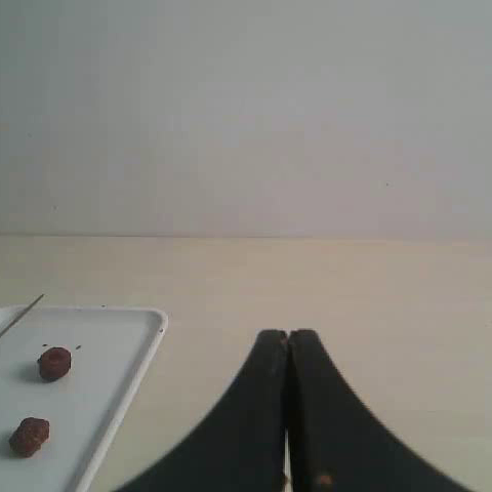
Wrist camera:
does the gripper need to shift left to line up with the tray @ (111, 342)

Yep.

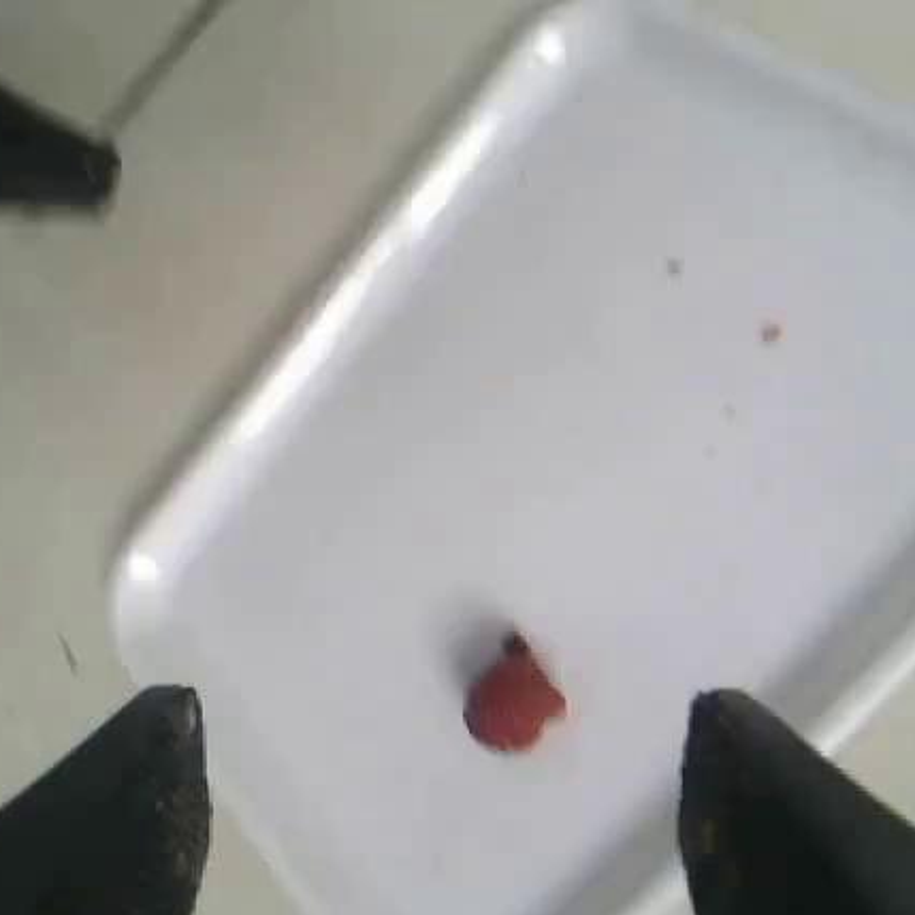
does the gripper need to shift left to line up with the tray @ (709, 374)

Nope.

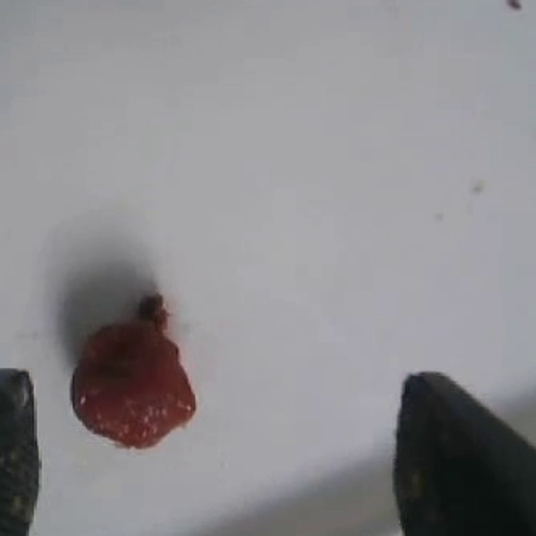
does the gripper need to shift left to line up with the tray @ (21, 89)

Yep.

